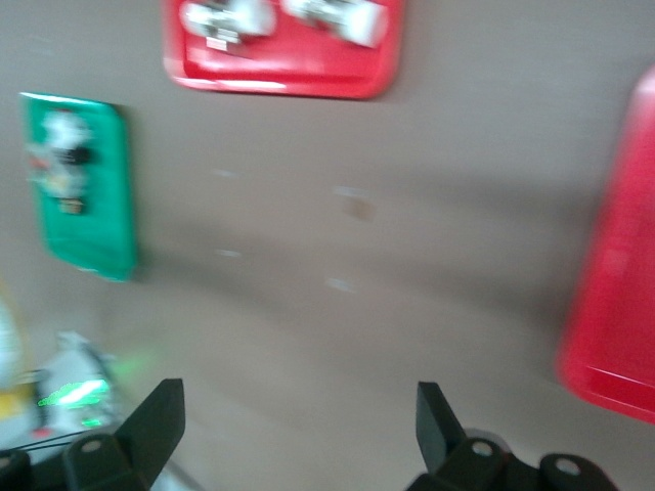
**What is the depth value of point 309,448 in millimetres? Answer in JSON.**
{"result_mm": 669}

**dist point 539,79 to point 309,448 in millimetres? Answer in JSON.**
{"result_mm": 629}

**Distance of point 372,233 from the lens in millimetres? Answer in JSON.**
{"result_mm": 509}

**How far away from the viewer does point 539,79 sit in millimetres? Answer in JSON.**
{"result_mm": 378}

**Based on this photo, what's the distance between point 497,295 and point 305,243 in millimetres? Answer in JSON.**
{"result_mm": 260}

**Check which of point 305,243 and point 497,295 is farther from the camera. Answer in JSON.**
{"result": "point 305,243"}

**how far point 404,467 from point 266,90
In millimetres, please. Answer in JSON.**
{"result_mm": 567}

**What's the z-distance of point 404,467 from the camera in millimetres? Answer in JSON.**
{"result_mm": 581}

